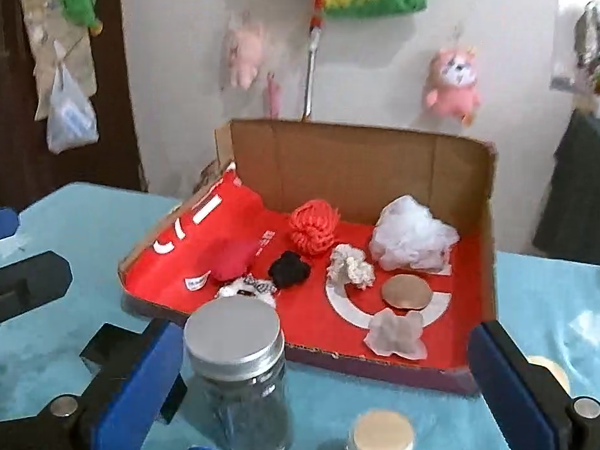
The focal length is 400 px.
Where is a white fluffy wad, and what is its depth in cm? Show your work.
Position in the image: (410, 233)
Opposite edges: (374, 225), (451, 249)
Size in pixels = sqrt((451 - 374)^2 + (249 - 225)^2) = 81 px
True size ≈ 9.3 cm
Depth = focal length * true size / size in pixels = 400 * 9.3 / 81 = 45.9 cm
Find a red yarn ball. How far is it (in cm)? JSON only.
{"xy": [315, 224], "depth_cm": 46.6}
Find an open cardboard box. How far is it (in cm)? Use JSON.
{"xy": [359, 166], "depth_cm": 51.2}
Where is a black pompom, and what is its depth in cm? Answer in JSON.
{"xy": [289, 270], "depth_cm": 41.8}
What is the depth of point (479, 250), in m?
0.445
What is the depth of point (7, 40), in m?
0.969
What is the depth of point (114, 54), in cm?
150.8
